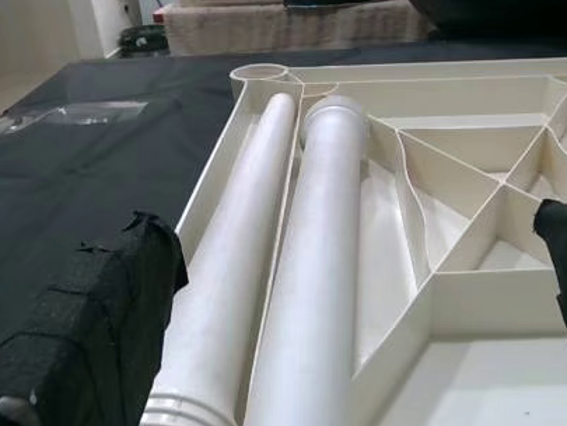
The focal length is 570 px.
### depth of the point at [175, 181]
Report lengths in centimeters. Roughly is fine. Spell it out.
thirty-nine centimetres

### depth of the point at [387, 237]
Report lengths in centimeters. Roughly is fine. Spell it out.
thirty centimetres

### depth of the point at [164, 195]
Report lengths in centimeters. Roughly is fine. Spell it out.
thirty-seven centimetres

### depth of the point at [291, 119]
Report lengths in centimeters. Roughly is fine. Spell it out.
forty-two centimetres

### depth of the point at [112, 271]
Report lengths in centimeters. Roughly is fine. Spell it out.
eight centimetres

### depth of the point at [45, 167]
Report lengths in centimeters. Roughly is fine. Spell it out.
forty-three centimetres

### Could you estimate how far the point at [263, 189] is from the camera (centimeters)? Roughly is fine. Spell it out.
thirty-two centimetres

